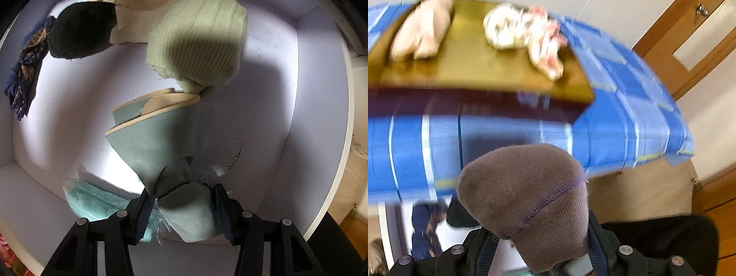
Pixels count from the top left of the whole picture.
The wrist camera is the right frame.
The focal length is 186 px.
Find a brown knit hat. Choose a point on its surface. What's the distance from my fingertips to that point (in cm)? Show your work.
Where the fingertips would meet: at (542, 212), depth ~ 13.1 cm
Brown knit hat: at (527, 192), depth ~ 8.4 cm
Ahead = object depth - fingertip depth = 8.4 - 13.1 = -4.7 cm
Right of the fingertips ~ -0.7 cm
Down from the fingertips ~ -2.2 cm
Total distance = sqrt(ahead**2 + right**2 + down**2) = sqrt((-4.7)**2 + (-0.7)**2 + (-2.2)**2) = 5.2 cm
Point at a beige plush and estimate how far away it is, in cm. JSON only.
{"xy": [424, 28], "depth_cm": 16.1}
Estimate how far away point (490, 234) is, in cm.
8.5
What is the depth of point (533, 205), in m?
0.083
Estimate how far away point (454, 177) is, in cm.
17.7
